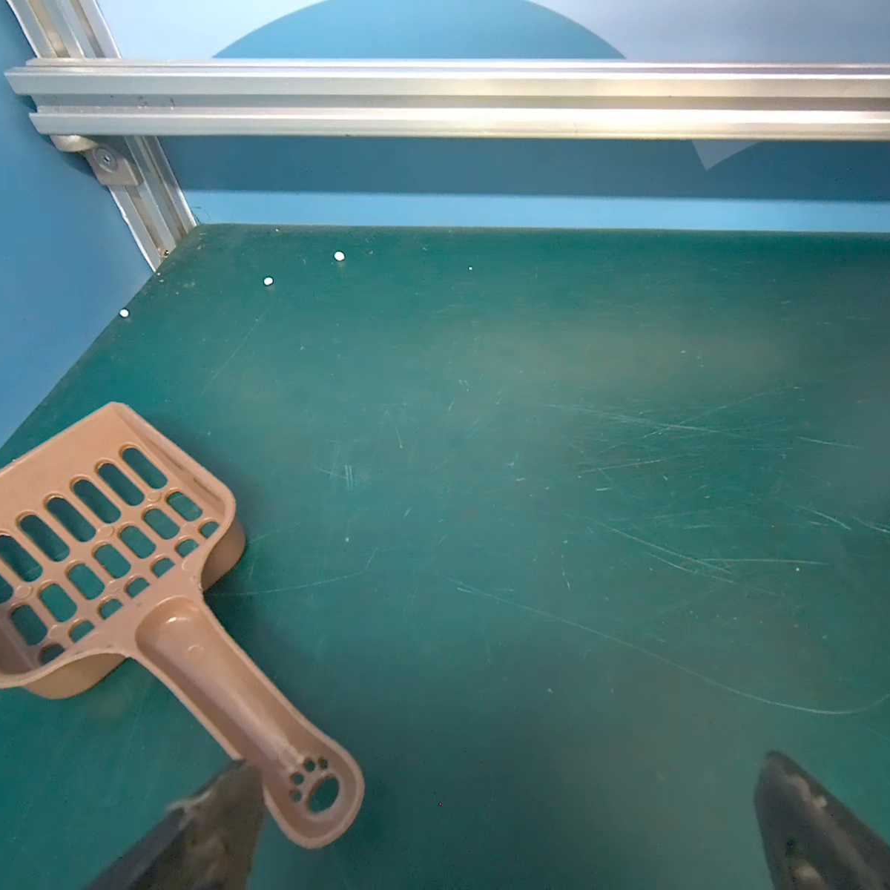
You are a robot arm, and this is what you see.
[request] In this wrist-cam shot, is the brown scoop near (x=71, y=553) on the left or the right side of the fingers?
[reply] left
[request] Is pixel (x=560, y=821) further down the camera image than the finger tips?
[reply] yes
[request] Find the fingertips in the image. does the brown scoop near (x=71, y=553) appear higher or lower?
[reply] higher
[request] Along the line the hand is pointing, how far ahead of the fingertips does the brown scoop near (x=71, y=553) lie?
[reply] 10.1 cm
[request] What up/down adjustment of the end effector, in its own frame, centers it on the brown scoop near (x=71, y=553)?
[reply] 2.6 cm down
